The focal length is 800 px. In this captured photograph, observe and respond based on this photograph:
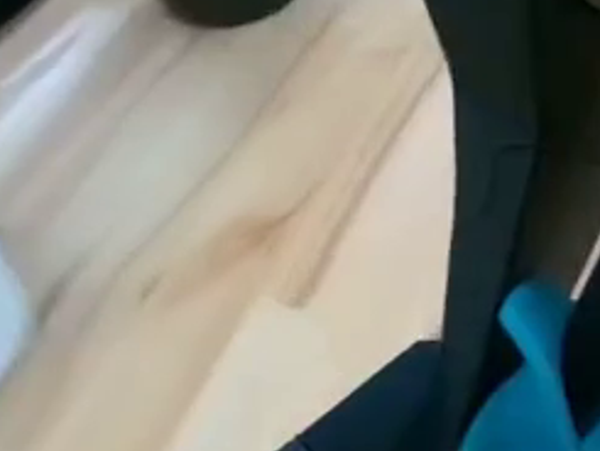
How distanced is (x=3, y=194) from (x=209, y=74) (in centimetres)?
11.8

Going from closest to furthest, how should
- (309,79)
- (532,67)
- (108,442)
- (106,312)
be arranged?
(532,67) < (108,442) < (106,312) < (309,79)

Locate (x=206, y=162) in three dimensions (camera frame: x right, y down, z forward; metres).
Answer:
(-0.043, -0.030, 0.406)

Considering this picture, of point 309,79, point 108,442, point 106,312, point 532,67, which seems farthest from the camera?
point 309,79

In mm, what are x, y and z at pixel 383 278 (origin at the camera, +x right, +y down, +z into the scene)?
(36, 22, 332)

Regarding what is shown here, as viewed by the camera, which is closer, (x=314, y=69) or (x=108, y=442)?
(x=108, y=442)

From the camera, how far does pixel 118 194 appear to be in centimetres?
40.6

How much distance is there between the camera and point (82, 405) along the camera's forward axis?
0.331 m

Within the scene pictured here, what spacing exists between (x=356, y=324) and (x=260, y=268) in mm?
55

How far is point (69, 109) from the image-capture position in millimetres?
459

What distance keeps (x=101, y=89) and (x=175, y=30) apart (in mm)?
57

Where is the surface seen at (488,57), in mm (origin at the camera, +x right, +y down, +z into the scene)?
(26, -23, 108)

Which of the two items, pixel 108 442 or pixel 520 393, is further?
pixel 108 442

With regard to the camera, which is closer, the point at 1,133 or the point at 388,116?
the point at 388,116

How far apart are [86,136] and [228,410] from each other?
0.624 ft

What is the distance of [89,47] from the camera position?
49.4 centimetres

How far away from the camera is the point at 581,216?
12.2cm

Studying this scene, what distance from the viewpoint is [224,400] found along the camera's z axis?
315mm

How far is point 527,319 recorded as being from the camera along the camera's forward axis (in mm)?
111

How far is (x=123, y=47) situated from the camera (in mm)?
486

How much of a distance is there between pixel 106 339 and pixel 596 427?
0.271 meters

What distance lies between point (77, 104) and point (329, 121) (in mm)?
144

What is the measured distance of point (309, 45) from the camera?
44.8cm
